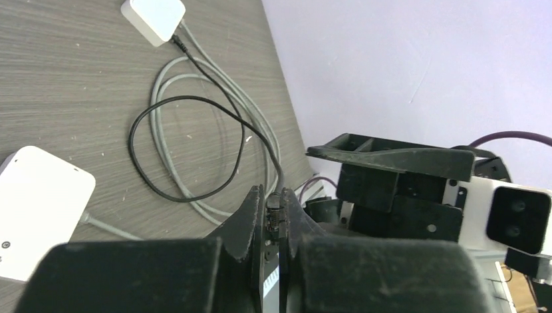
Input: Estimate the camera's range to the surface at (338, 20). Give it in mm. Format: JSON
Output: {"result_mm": 785}
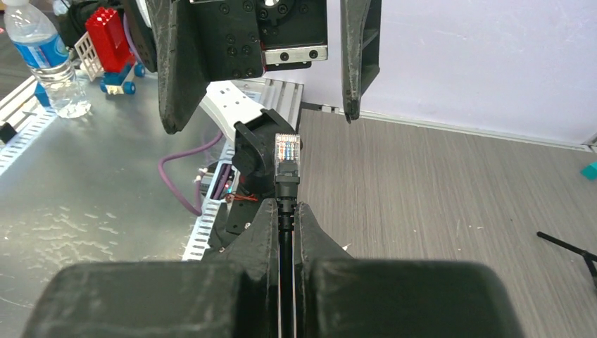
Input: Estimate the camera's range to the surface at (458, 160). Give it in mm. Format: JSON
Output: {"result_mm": 613}
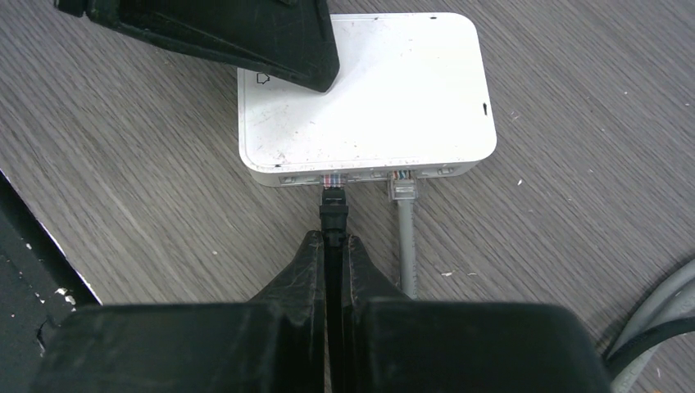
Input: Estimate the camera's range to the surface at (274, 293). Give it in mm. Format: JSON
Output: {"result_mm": 84}
